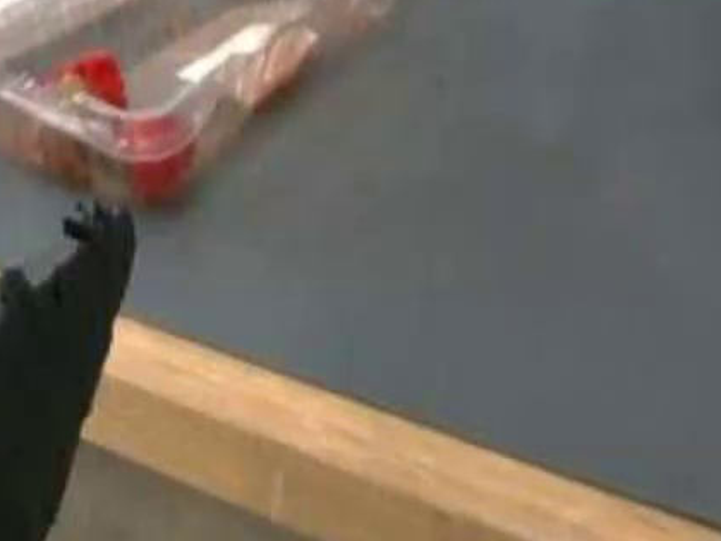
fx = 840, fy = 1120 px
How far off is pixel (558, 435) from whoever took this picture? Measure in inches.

Approximately 9.0 inches.

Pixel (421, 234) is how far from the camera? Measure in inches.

Estimated at 11.5 inches.

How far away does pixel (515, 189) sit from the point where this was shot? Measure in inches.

Close to 12.5 inches.

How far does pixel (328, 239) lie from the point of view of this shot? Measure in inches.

Pixel (328, 239) sits about 11.3 inches away.

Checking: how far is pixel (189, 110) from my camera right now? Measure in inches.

That's 11.3 inches.

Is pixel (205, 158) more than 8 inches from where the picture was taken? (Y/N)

Y

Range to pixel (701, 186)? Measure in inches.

Roughly 12.8 inches from the viewpoint.

